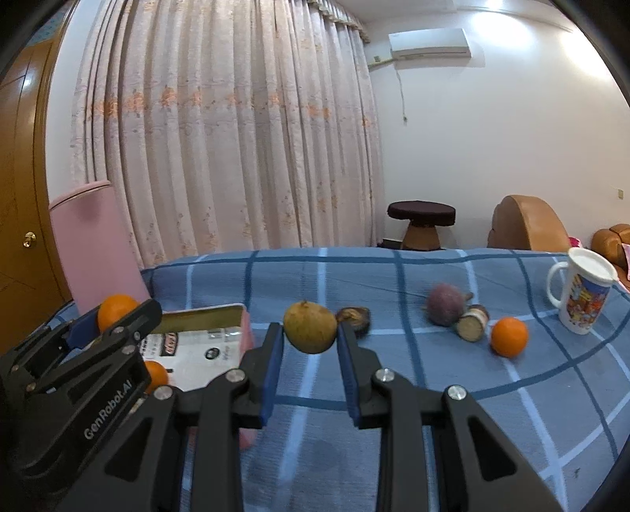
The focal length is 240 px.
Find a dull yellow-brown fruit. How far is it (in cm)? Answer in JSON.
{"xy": [309, 324], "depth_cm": 11.4}
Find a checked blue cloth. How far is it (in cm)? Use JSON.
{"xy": [322, 472], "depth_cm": 12.1}
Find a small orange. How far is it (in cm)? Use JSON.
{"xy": [508, 340], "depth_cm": 17.5}
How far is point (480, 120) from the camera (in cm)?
148.5
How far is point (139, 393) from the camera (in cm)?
7.2
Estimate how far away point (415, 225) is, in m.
1.865
